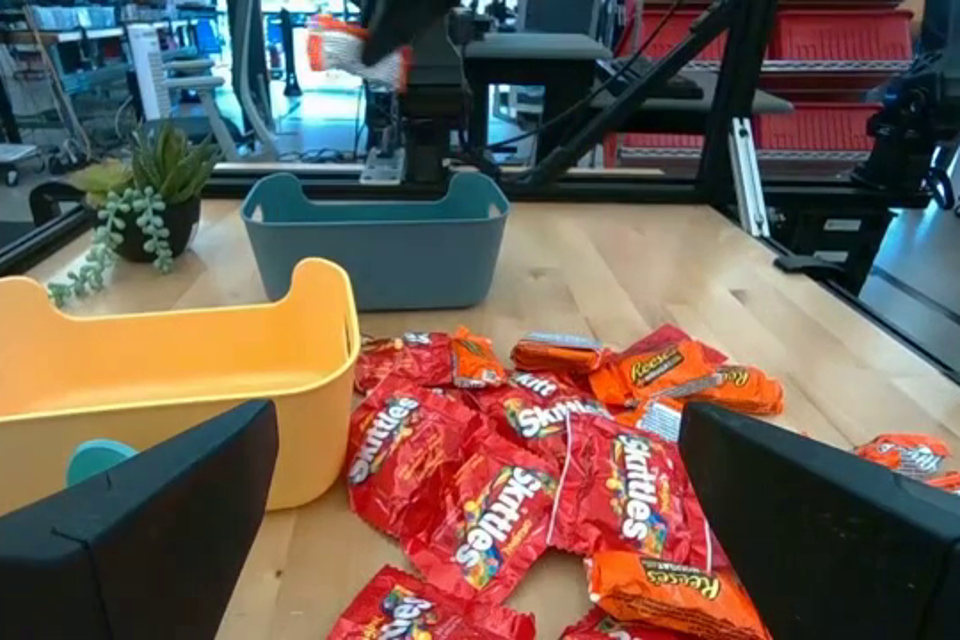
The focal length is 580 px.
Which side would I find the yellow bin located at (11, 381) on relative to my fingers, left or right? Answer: Left.
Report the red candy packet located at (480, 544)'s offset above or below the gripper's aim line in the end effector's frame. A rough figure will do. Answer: Down: 12 cm.
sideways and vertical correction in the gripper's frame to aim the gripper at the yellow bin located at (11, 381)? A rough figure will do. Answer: Left: 25 cm and down: 8 cm.
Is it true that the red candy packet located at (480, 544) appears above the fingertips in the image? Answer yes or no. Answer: No.
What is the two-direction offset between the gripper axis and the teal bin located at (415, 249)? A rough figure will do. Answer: Left: 3 cm and down: 4 cm.
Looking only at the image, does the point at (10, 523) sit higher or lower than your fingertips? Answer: Lower.
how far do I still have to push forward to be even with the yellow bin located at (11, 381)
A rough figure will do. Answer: 19 cm.
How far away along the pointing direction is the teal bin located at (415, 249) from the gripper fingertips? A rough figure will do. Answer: 32 cm.
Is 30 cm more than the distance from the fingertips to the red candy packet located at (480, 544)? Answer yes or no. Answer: Yes.
